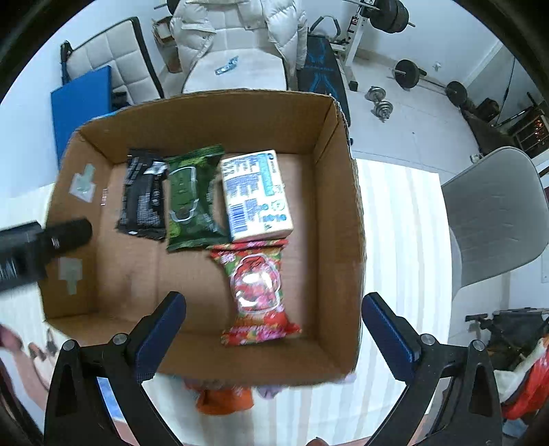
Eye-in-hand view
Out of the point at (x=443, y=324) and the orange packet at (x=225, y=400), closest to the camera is the orange packet at (x=225, y=400).
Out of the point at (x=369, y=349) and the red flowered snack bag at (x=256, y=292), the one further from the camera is the point at (x=369, y=349).
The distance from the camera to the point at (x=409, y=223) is 26.1 centimeters.
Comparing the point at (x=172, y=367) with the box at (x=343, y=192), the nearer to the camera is the point at (x=172, y=367).
